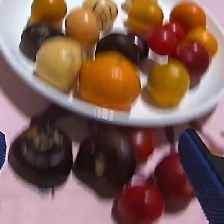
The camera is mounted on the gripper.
* **the spot at (134, 183) depth estimate:** 18.6 cm.
* **dist the spot at (173, 164) to the spot at (17, 163):** 10.1 cm.
* **depth at the spot at (173, 164):** 16.4 cm.
* **farther from camera (the spot at (126, 19) vs the spot at (43, 110)):** The spot at (126, 19).
* **the spot at (183, 36) distance from viewpoint:** 26.3 cm.
* **nearer to lens (the spot at (17, 163) / the spot at (183, 11)):** The spot at (17, 163).
* **range the spot at (126, 19) to the spot at (134, 183):** 19.5 cm.
